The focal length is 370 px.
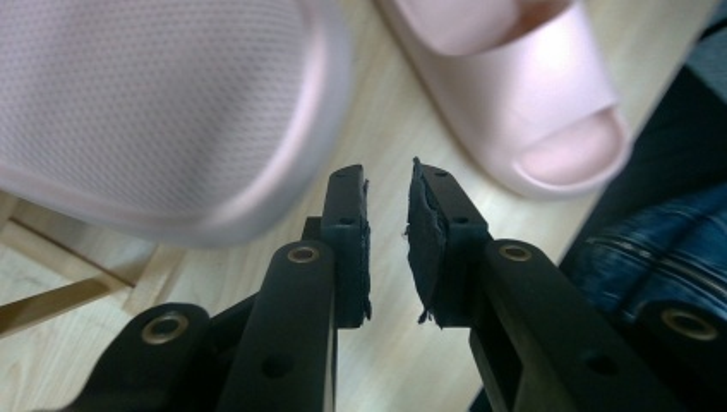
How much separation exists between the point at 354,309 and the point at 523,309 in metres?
0.04

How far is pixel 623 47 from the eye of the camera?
0.985 feet

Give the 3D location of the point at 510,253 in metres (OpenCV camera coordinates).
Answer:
(0.032, 0.010, 0.080)

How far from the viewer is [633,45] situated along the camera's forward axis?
30.0 cm

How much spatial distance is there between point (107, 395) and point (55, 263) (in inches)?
13.21

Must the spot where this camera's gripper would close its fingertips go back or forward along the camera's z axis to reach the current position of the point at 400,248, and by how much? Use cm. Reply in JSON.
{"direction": "forward", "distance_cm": 19.7}

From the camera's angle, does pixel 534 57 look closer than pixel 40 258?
Yes

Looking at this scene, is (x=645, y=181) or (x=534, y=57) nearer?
(x=534, y=57)

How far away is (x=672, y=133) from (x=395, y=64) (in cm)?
29.7

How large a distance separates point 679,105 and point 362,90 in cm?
32.7

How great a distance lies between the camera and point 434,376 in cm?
31.7

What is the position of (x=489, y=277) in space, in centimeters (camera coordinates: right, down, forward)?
(2.6, 1.5, 7.6)

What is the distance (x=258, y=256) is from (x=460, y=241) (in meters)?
0.25

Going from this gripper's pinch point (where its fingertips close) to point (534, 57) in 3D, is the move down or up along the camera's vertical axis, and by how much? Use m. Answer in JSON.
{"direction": "up", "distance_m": 0.097}

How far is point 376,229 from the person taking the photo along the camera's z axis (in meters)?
0.31

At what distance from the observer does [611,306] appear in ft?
1.16

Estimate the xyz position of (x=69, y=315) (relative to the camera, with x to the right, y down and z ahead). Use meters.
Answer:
(-0.243, 0.091, 0.305)

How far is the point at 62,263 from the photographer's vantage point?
0.994 feet

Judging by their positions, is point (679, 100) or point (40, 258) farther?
point (679, 100)

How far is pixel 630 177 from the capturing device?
0.38 m

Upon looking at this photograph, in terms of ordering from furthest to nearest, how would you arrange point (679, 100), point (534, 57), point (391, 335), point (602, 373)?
point (679, 100)
point (391, 335)
point (534, 57)
point (602, 373)

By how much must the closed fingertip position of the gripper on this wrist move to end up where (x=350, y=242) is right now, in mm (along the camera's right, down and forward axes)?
(-13, 2, -26)

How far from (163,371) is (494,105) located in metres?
0.25

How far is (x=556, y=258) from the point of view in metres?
0.31

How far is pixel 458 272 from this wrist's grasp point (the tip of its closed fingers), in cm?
2.9

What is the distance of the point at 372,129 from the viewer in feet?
0.99

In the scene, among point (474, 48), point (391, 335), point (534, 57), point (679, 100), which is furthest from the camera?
point (679, 100)
